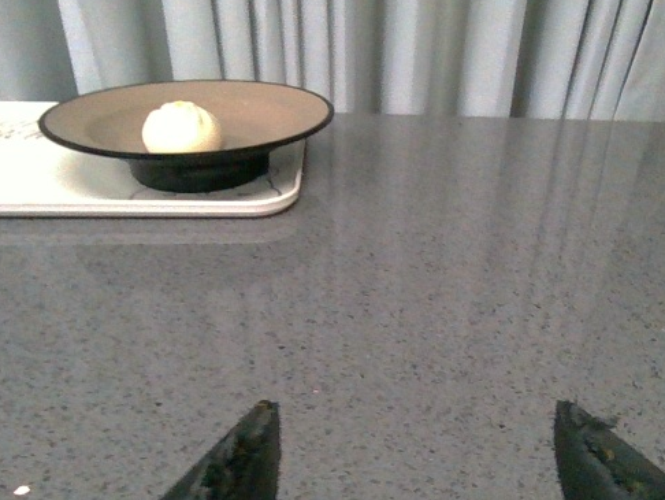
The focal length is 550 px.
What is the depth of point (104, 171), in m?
0.46
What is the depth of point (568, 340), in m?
0.28
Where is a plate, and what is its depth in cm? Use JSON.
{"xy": [264, 117], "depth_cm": 49.5}
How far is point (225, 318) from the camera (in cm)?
28.8
